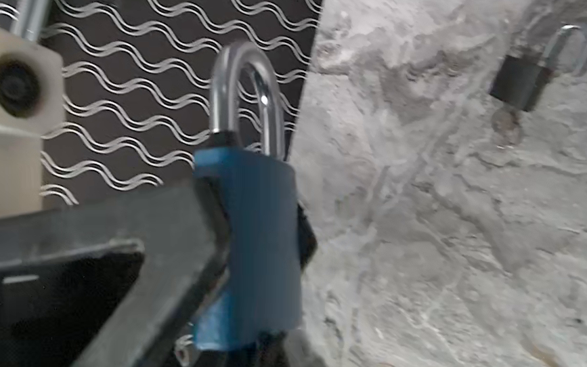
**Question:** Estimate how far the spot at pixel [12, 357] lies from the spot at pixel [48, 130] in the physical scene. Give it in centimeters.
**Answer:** approx 7.9 centimeters

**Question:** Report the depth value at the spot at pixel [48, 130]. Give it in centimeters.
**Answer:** Estimated at 15.3 centimeters.

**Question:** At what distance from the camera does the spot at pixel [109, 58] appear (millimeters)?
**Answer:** The depth is 612 millimeters.

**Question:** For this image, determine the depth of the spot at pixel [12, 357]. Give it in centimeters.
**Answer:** Roughly 10.1 centimeters.

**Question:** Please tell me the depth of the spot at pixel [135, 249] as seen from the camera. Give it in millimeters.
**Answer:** The depth is 86 millimeters.

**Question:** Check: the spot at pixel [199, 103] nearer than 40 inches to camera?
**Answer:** yes

